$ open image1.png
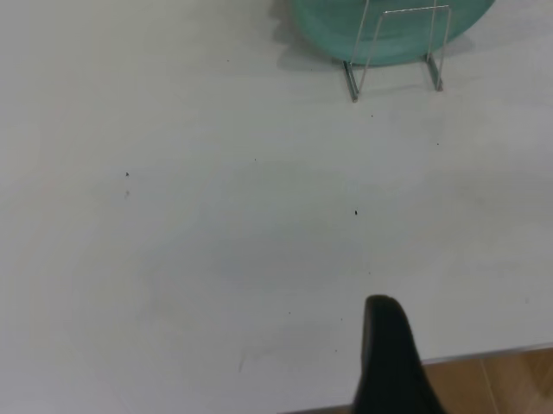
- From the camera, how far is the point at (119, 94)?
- 21.3 inches
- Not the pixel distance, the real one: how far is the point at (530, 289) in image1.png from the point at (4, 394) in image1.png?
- 16.6 inches
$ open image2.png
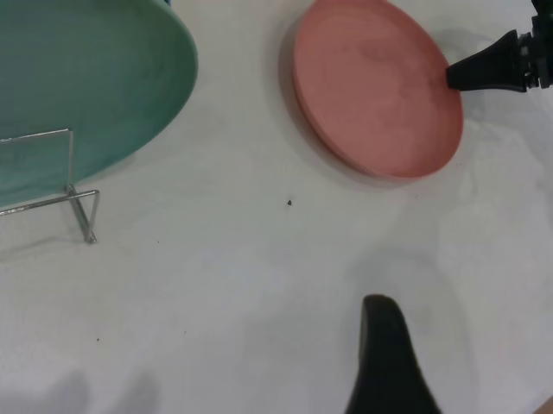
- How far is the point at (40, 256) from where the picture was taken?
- 13.4 inches
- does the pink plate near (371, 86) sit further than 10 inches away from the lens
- yes
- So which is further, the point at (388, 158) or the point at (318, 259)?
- the point at (388, 158)
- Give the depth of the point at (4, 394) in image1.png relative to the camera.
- 16.2 inches
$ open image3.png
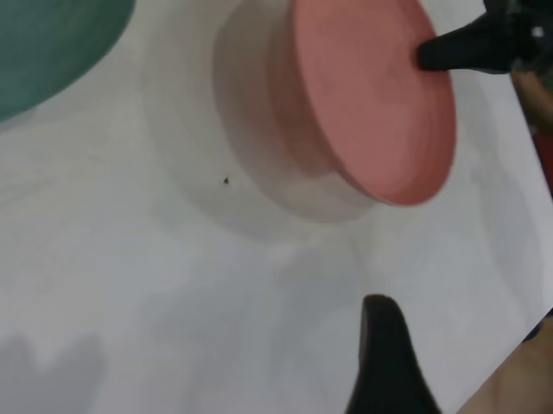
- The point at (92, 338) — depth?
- 11.4 inches
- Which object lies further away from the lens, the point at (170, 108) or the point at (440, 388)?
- the point at (440, 388)
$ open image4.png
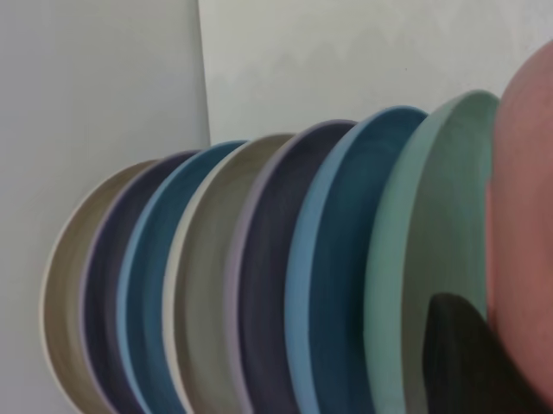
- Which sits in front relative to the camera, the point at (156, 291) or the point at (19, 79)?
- the point at (156, 291)
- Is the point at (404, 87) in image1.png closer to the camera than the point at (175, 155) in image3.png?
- no
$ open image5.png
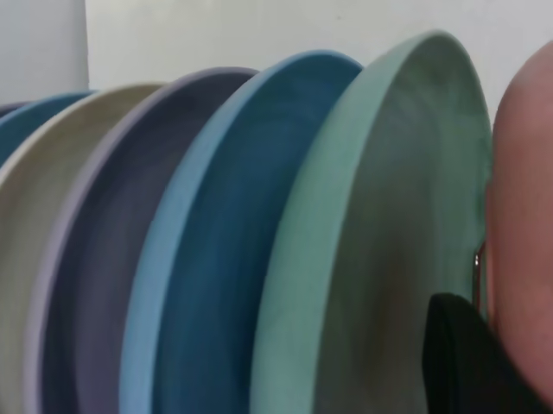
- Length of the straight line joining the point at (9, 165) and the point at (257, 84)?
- 3.4 inches
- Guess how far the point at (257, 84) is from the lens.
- 6.7 inches
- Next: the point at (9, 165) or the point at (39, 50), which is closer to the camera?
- the point at (9, 165)
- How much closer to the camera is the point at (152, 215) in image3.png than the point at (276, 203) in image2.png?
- 4.2 inches
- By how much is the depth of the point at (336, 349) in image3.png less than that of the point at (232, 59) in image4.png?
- 3.5 inches
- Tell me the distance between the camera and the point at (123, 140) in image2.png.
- 13.6 inches
